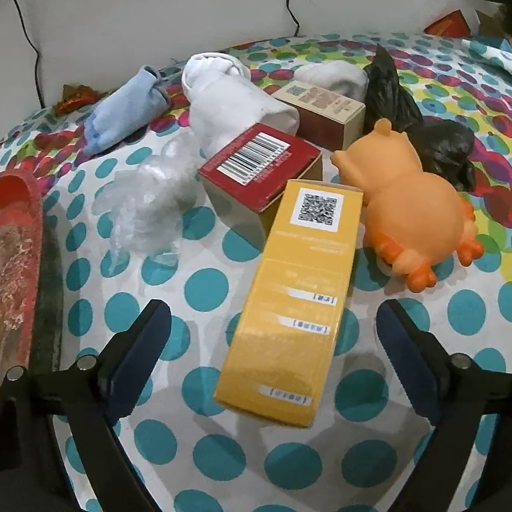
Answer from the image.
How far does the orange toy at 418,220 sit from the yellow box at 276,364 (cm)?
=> About 8.0 cm.
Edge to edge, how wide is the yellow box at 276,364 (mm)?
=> About 29 mm.
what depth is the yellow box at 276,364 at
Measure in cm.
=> About 7.4 cm.
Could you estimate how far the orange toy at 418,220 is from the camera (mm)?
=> About 108 mm.
